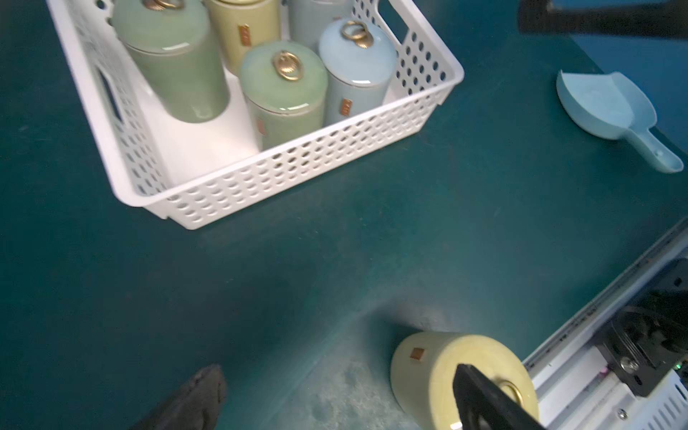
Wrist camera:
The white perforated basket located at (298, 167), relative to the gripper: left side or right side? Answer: left
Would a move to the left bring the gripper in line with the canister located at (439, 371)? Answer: no
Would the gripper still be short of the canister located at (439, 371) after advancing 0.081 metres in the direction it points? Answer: no
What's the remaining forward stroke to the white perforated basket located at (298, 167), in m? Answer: 0.185 metres
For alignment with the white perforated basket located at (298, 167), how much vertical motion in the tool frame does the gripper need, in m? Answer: 0.033 metres up
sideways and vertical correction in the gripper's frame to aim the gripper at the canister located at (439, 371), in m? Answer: 0.068 metres right, then 0.064 metres down
